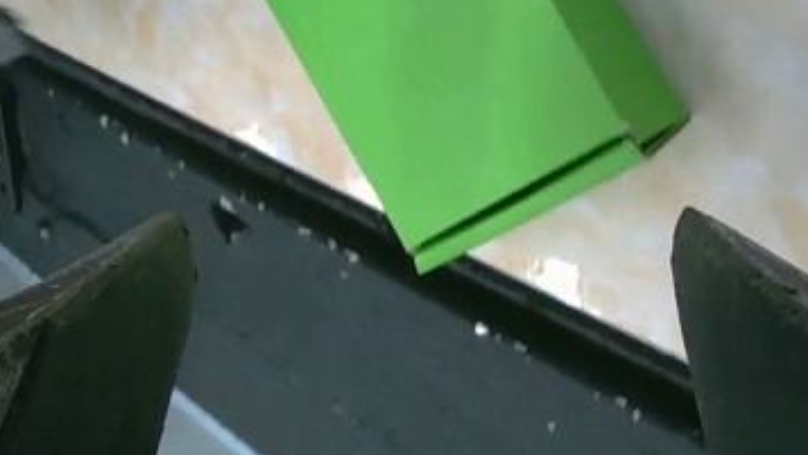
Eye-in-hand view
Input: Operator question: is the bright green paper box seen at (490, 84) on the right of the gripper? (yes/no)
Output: Yes.
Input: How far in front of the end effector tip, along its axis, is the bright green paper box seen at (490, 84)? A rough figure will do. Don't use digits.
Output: Five centimetres.
